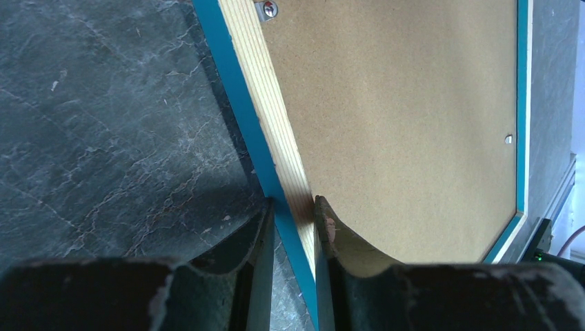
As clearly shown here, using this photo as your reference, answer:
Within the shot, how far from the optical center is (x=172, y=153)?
4.77 inches

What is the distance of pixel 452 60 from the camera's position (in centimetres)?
23.9

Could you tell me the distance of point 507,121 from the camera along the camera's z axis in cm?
33.4

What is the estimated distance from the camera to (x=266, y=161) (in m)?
0.13

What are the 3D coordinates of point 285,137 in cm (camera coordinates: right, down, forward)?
(-0.5, -1.3, 13.1)

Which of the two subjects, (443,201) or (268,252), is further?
(443,201)

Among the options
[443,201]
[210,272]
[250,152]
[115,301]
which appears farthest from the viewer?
[443,201]

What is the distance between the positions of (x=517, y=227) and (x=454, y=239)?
16.0 centimetres

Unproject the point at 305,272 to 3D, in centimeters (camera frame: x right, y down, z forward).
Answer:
(0.5, 5.7, 16.1)

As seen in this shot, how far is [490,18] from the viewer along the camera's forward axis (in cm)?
27.3

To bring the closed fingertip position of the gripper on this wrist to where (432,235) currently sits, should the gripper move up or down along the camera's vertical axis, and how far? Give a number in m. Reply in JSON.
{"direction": "down", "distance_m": 0.040}

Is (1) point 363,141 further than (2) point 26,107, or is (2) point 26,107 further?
(1) point 363,141

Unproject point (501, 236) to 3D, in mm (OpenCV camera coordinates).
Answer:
(248, 86, 359)

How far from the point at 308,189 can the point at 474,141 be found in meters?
0.22

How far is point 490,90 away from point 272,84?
266 mm

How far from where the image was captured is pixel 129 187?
113mm

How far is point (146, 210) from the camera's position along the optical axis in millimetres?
118

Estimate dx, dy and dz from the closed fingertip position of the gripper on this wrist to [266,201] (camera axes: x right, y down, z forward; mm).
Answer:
(-12, -3, -15)

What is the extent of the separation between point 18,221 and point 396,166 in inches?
7.74

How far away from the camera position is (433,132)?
0.23 metres

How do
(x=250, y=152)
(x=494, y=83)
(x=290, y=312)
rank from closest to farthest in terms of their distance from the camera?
(x=250, y=152) → (x=290, y=312) → (x=494, y=83)

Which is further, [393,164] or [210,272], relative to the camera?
[393,164]

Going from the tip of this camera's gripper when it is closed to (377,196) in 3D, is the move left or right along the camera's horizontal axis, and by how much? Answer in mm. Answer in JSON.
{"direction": "right", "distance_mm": 55}

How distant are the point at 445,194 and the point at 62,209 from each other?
10.38 inches

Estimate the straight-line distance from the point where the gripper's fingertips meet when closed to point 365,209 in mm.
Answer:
65

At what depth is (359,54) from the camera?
17.2 centimetres

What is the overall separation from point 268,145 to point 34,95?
80 mm
